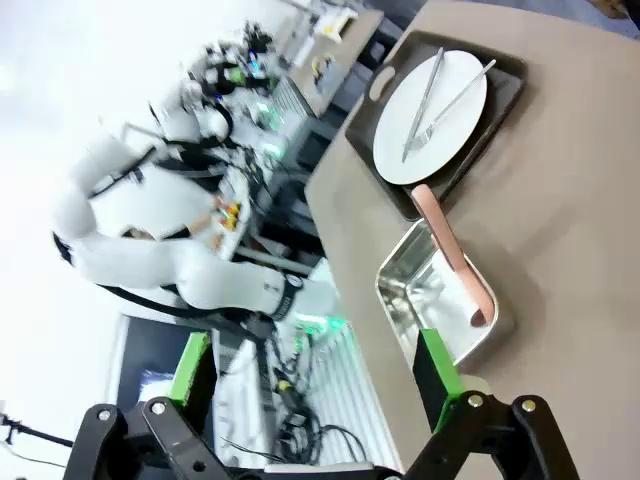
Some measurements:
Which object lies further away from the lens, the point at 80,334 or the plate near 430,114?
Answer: The point at 80,334, I'd say.
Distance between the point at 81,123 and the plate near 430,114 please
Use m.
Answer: About 4.320 m, straight-line.
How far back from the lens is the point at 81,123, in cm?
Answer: Close to 343.5 cm.
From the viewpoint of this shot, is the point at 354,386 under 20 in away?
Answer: no
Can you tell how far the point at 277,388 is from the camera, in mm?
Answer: I'd estimate 979 mm.
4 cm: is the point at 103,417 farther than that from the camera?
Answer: yes
